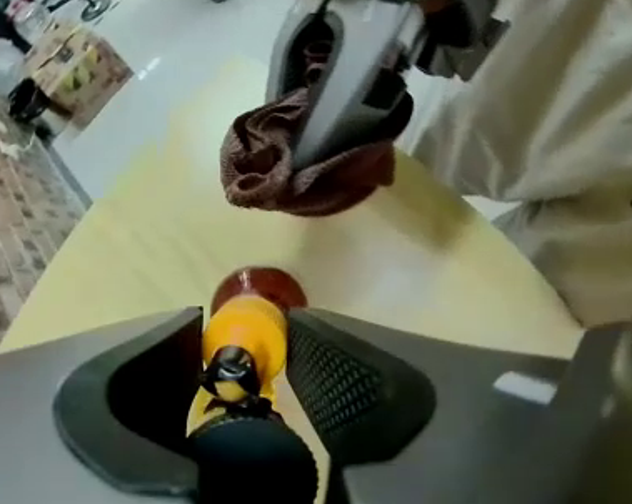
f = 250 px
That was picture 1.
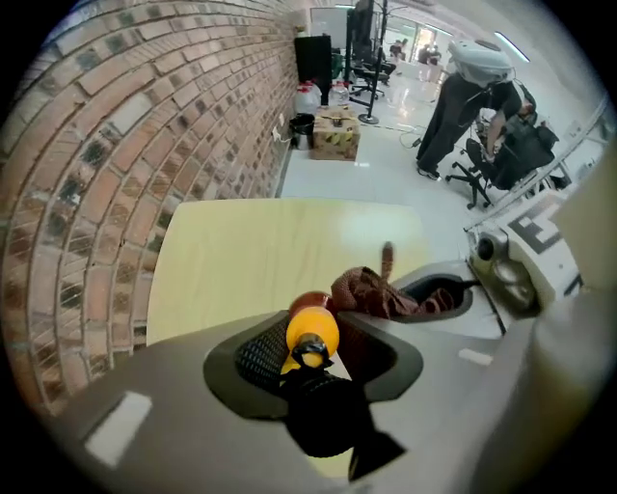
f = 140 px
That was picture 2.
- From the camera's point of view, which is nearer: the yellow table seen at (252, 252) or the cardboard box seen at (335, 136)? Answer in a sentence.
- Of the yellow table seen at (252, 252) and the cardboard box seen at (335, 136), the camera is closer to the yellow table.
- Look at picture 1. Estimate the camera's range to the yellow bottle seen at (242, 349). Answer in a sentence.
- From the lens, the yellow bottle seen at (242, 349) is about 10.1 cm away.
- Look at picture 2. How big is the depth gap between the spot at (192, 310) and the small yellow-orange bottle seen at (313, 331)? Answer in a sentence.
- Seen from the camera, the spot at (192, 310) lies further off than the small yellow-orange bottle seen at (313, 331) by about 13.7 cm.
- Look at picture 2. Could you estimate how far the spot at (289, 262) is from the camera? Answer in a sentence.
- The scene depth at the spot at (289, 262) is 24.7 cm.
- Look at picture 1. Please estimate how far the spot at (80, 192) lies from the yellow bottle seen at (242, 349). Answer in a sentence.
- In the real scene, the spot at (80, 192) and the yellow bottle seen at (242, 349) are separated by 130.4 cm, point to point.
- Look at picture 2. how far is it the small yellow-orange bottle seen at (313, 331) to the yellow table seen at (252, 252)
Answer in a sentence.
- The distance separating the small yellow-orange bottle seen at (313, 331) and the yellow table seen at (252, 252) is roughly 20.5 cm.
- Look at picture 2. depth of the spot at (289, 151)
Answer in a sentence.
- Measured from the camera, the spot at (289, 151) is 131.1 cm away.
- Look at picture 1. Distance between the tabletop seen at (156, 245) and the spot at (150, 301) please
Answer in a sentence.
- Measured point to point, the tabletop seen at (156, 245) and the spot at (150, 301) are 6.0 cm apart.
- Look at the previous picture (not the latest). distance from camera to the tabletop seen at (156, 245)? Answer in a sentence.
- From where the picture was taken, the tabletop seen at (156, 245) is about 22.6 cm away.
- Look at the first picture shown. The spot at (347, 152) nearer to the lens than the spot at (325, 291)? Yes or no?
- Yes
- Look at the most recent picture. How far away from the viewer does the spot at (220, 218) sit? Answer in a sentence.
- The spot at (220, 218) appears at a camera distance of 29.1 cm.
